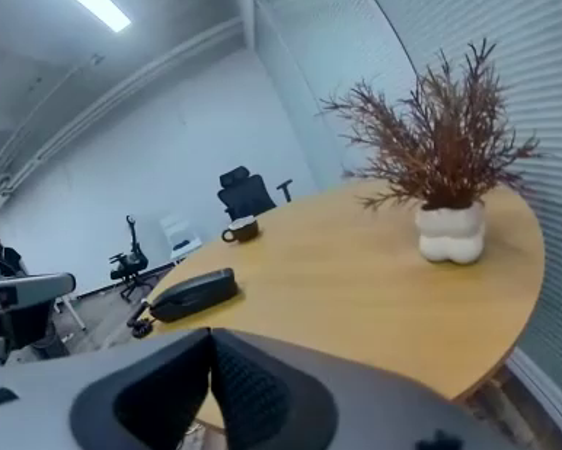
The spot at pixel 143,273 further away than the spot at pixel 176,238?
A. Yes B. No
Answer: A. Yes
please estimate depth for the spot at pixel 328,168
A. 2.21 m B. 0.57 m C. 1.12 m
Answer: A. 2.21 m
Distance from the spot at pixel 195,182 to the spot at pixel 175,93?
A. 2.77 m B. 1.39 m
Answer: B. 1.39 m
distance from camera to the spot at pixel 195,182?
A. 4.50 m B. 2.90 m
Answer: B. 2.90 m
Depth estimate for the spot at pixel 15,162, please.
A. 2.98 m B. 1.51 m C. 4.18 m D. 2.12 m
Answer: D. 2.12 m
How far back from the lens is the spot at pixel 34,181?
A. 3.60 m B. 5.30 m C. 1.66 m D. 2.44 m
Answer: D. 2.44 m
